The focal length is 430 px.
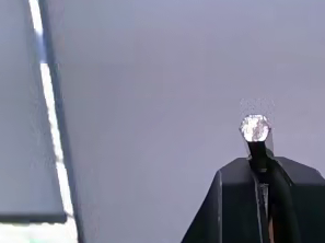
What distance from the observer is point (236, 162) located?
94 mm

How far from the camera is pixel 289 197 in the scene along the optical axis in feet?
0.238

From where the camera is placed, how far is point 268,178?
8.7cm

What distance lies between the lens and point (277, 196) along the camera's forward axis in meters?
0.079

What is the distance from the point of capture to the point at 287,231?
6.9cm
